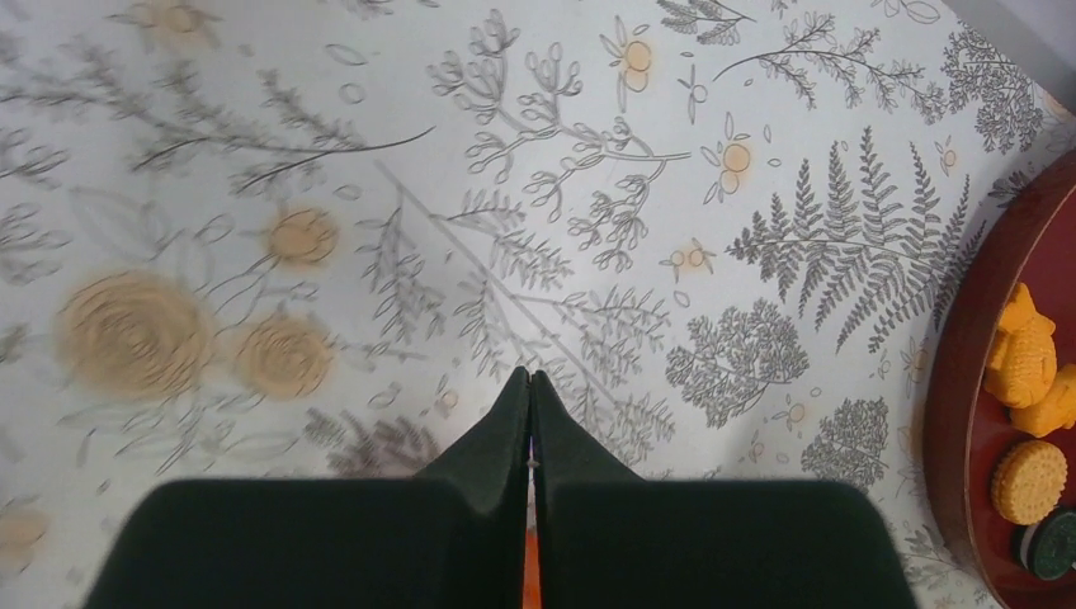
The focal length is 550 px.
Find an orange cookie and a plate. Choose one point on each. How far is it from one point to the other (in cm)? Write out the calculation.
Orange cookie: at (1033, 470), depth: about 30.0 cm
Plate: at (1029, 246), depth: about 24.9 cm
Offset in the image plane: about 12.7 cm
Depth offset = 30.0 - 24.9 = 5.1 cm
Total distance = sqrt(offset in the image plane^2 + depth offset^2) = sqrt(12.7^2 + 5.1^2) = 13.7 cm
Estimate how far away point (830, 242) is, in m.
0.244
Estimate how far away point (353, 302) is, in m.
0.180
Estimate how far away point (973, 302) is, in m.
0.266
